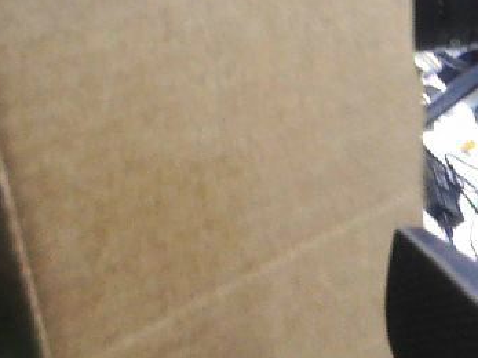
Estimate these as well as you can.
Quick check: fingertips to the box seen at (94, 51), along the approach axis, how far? 0.2 inches.
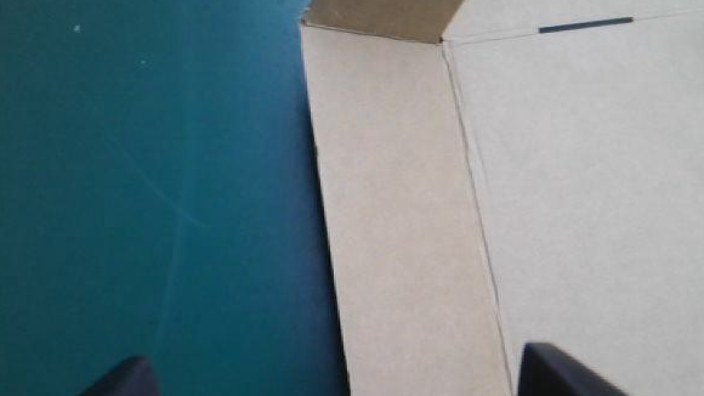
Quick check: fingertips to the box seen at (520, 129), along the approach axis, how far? 10.4 inches.
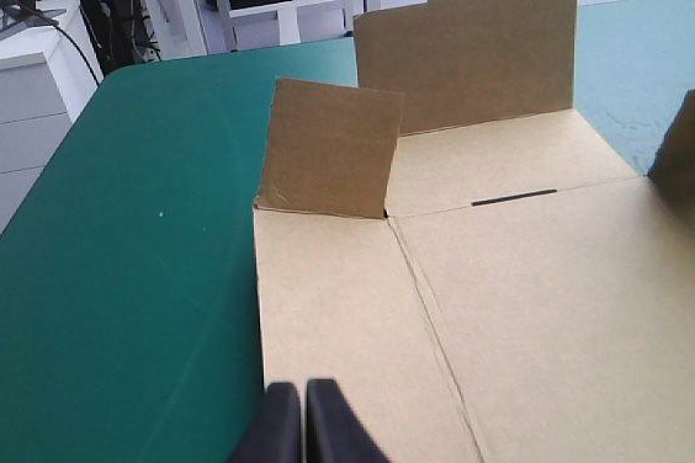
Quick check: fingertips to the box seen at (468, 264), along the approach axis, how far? 10.3 inches.
